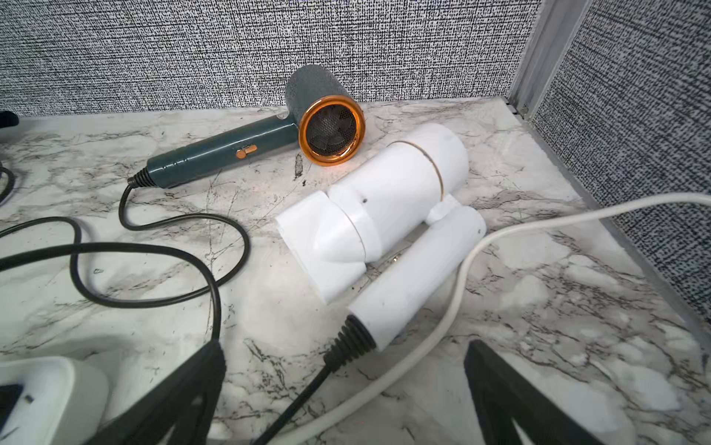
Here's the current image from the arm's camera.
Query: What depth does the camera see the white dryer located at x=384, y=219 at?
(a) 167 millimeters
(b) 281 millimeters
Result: a
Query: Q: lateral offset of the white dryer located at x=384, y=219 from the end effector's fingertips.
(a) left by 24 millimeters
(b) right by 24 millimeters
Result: b
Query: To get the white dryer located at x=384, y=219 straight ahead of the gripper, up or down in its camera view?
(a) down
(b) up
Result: b
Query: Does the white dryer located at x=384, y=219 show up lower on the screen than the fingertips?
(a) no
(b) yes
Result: a
